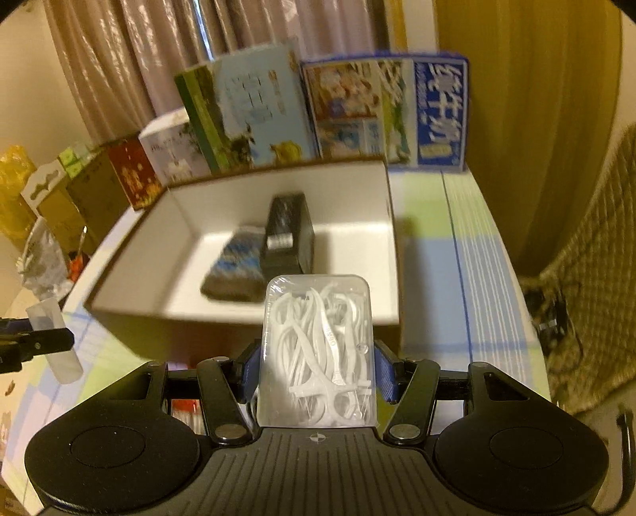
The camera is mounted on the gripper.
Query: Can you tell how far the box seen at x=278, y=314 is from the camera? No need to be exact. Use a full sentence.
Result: Seen from the camera, the box seen at x=278, y=314 lies at a depth of 13 cm.
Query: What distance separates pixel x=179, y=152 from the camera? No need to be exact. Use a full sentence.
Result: As far as I can tell, pixel x=179, y=152 is 51 cm from the camera.
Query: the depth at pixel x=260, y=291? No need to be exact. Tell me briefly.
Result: The camera is separated from pixel x=260, y=291 by 37 cm.
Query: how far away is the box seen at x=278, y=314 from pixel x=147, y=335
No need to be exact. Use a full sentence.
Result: Measured point to point, pixel x=147, y=335 and the box seen at x=278, y=314 are 22 cm apart.
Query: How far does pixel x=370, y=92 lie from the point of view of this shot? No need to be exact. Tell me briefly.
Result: Pixel x=370, y=92 is at a depth of 43 cm.
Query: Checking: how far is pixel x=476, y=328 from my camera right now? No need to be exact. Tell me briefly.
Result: The z-distance from the camera to pixel x=476, y=328 is 30 cm.
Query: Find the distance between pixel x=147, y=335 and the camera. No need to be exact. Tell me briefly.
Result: The camera sees pixel x=147, y=335 at a depth of 27 cm.
